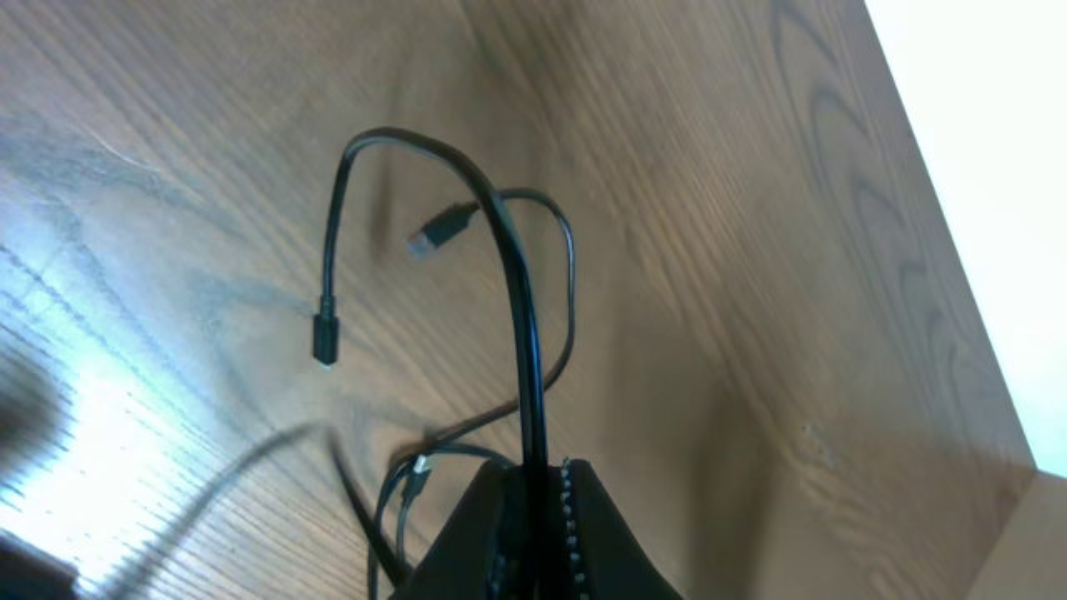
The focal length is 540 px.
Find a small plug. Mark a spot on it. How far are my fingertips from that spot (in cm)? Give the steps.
Where the fingertips would meet: pixel (531, 492), depth ≈ 9.5 cm
Small plug: pixel (327, 324), depth ≈ 32.2 cm
Ahead = object depth - fingertip depth = 32.2 - 9.5 = 22.7 cm
Right of the fingertips ≈ -12.4 cm
Down from the fingertips ≈ -2.0 cm
Straight-line distance = sqrt(ahead^2 + right^2 + down^2) = sqrt(22.7^2 + (-12.4)^2 + (-2.0)^2) = 25.9 cm
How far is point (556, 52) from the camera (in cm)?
36.4
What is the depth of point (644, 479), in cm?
46.0
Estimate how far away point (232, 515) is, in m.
0.31
